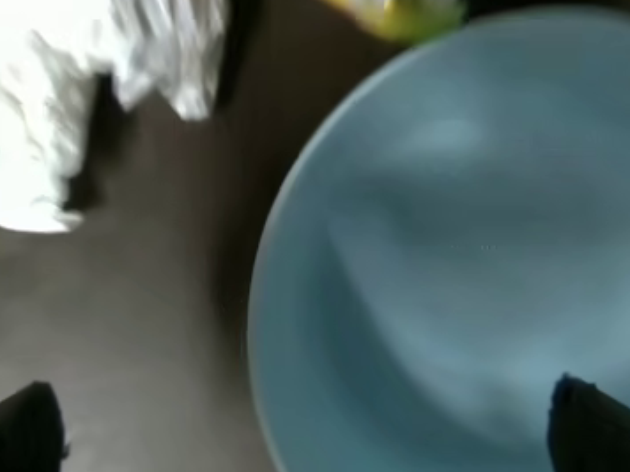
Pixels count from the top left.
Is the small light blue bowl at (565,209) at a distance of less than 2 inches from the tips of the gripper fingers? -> no
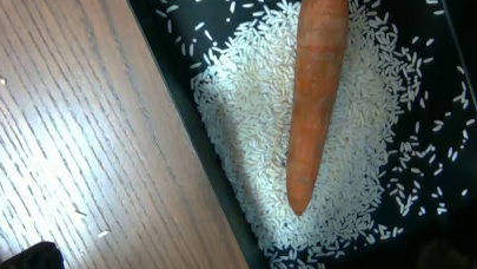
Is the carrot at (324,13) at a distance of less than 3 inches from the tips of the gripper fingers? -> no
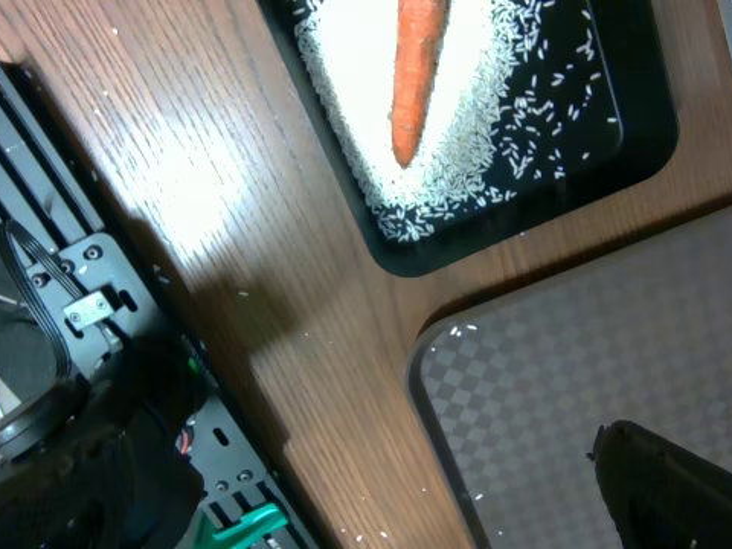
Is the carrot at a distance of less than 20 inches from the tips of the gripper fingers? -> yes
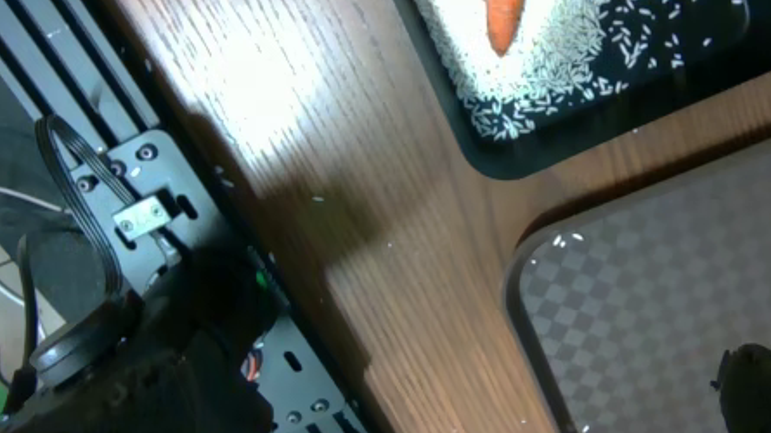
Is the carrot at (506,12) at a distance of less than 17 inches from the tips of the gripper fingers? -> yes
